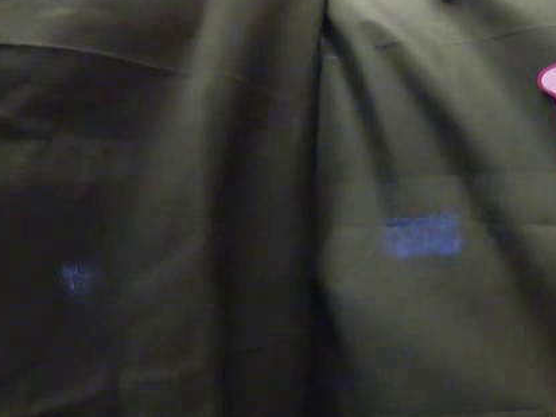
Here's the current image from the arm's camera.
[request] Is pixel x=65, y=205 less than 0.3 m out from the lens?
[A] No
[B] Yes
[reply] A
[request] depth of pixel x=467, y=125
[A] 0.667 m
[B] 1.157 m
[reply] A
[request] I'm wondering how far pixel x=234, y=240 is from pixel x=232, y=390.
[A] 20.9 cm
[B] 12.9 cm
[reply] A
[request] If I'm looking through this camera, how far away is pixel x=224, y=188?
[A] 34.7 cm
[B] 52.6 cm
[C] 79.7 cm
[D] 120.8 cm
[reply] B
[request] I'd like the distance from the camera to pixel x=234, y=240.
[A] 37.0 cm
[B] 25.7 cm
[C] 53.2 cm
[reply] C
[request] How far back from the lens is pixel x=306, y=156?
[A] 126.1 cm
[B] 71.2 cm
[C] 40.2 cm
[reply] B
